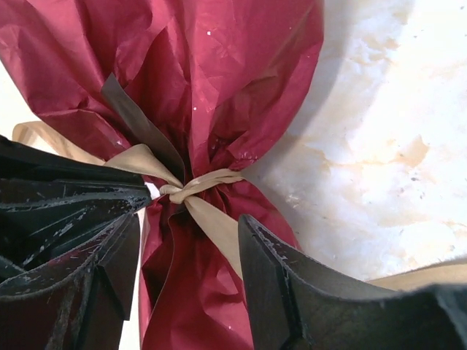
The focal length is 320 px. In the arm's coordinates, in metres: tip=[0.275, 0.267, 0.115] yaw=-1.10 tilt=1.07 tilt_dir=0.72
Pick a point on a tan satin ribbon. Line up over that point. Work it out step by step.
Tan satin ribbon: at (136, 160)
Spot straight below the gripper: (205, 221)
Gap right in the image ≈ -0.045 m
Gap up in the image ≈ 0.037 m
Image right, in the arm's axes = (cos(yaw), sin(yaw)) = (cos(-1.10), sin(-1.10)) = (0.454, -0.891)
Image up, in the arm's axes = (-sin(yaw), cos(yaw)) = (0.891, 0.454)
Move = gap right * image right + gap up * image up = -0.045 * (0.454, -0.891) + 0.037 * (0.891, 0.454) = (0.013, 0.057) m
New position = tip + move = (0.275, 0.267) + (0.013, 0.057) = (0.288, 0.324) m
Distance to move = sqrt(0.013^2 + 0.057^2) = 0.058 m
Lined up already (within 0.02 m)? 0.058 >= 0.02, so no
